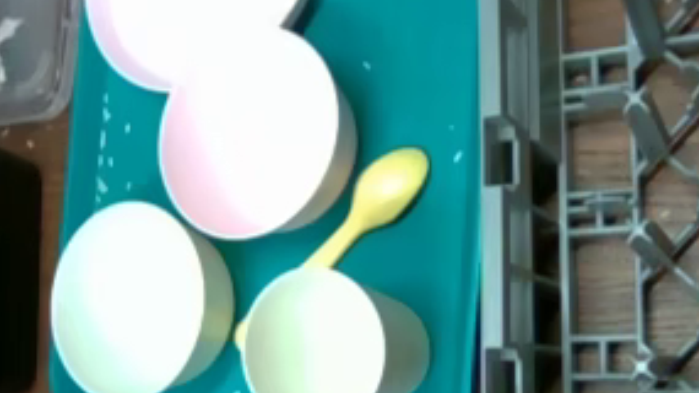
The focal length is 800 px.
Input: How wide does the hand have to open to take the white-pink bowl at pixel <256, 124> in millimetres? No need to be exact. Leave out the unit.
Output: 115
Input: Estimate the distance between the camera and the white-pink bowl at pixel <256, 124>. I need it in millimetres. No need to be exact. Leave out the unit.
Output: 481
